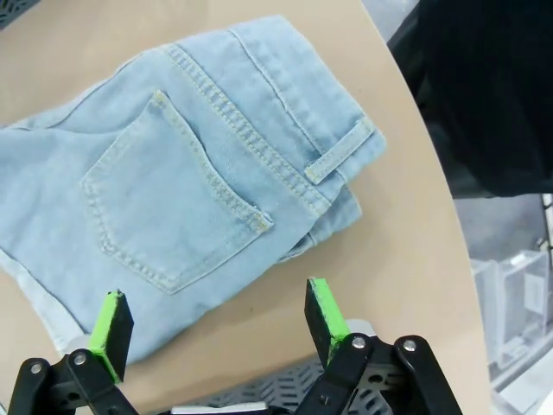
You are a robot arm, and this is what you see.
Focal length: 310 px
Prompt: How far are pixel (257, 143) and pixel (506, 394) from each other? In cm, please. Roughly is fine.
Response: 196 centimeters

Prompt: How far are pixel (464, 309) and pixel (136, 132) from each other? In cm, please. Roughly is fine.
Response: 34 centimeters

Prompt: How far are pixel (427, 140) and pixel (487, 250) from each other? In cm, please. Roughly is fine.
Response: 129 centimeters

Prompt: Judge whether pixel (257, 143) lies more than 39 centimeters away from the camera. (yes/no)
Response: no

